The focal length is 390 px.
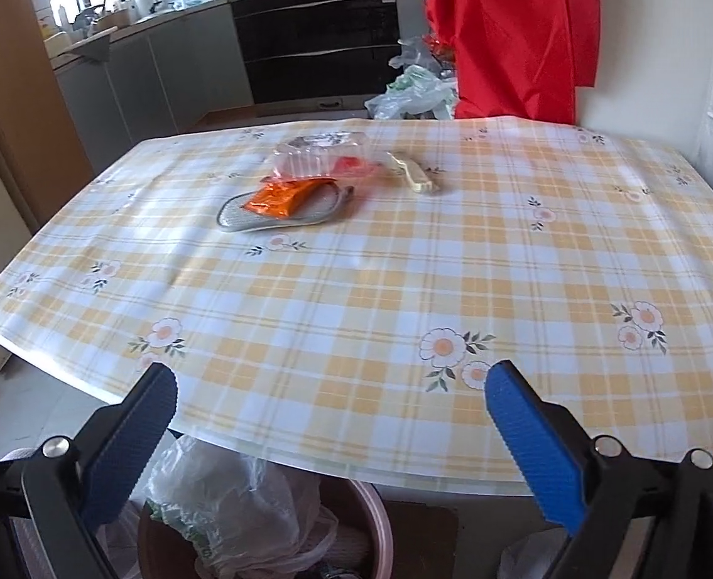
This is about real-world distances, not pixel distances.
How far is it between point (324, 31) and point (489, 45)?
5.104ft

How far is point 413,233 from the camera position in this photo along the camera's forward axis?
420 millimetres

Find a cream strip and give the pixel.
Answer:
[415, 173]

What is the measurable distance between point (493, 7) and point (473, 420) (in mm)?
579

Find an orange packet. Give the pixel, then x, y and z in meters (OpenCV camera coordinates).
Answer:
[289,196], at (-0.078, -0.109, 0.443)

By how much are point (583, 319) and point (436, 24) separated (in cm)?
50.7

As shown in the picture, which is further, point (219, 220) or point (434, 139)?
point (434, 139)

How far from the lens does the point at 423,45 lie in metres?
1.325

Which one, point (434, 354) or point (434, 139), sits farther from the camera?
point (434, 139)

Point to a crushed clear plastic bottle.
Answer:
[326, 154]

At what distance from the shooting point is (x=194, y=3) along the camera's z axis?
175.3 centimetres

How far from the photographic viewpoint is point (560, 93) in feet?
1.727

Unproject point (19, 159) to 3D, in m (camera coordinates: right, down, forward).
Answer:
(-1.105, -0.403, 0.853)

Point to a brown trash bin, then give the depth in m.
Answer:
(263, 554), 0.322 m

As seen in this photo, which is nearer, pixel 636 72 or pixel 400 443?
pixel 400 443

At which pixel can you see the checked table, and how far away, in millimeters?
(458, 265), 377 millimeters

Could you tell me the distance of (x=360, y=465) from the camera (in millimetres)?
253

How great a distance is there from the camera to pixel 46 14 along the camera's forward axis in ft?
3.897

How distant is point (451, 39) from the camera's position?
52.7 cm

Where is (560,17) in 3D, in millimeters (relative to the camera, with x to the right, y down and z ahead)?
(323, -404, 422)

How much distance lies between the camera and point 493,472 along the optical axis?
0.235 m

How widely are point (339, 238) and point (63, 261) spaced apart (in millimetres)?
428
